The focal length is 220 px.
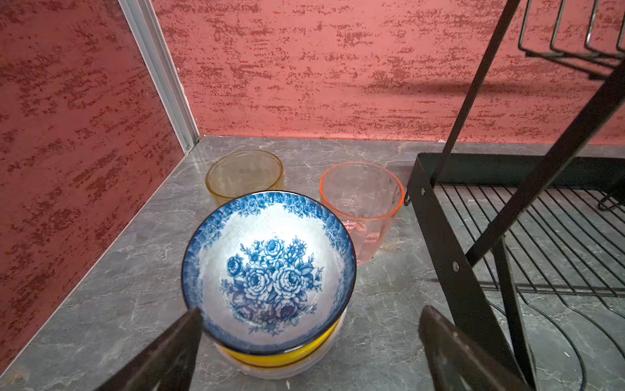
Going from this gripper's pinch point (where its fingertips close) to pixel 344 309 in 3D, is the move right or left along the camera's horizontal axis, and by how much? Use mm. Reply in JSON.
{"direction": "right", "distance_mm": 22}

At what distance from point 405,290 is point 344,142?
0.298 meters

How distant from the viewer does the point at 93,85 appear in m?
0.313

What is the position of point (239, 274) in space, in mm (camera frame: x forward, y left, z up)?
(184, 59, -63)

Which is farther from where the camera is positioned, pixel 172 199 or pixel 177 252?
pixel 172 199

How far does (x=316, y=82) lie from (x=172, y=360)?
0.441m

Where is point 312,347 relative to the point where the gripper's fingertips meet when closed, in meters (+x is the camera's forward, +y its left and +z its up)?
(0.041, -0.002, -0.037)

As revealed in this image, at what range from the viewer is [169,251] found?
28.0 cm

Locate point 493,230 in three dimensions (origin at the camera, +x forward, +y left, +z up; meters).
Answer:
(0.159, -0.133, -0.024)

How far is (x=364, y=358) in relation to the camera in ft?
0.646

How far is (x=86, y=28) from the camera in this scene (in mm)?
300

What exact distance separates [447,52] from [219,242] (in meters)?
0.454

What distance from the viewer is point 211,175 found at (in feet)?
0.791

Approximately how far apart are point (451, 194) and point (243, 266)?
0.319 metres

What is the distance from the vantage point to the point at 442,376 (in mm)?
80

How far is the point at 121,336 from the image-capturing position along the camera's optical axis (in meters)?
0.213

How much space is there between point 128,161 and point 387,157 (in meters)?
0.458

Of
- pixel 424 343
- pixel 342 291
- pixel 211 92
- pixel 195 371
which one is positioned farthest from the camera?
pixel 211 92

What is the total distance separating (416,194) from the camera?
0.289m

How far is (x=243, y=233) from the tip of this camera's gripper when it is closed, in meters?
0.118

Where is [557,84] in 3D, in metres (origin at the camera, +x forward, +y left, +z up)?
(0.395, -0.446, 0.184)

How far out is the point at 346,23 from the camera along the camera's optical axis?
364 millimetres

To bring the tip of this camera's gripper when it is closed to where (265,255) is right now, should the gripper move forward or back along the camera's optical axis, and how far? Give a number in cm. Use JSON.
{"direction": "forward", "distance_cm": 10.6}

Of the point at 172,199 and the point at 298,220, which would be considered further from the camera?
the point at 172,199

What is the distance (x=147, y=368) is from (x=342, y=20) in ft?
1.460

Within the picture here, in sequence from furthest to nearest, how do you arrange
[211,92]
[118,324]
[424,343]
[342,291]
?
1. [211,92]
2. [118,324]
3. [342,291]
4. [424,343]
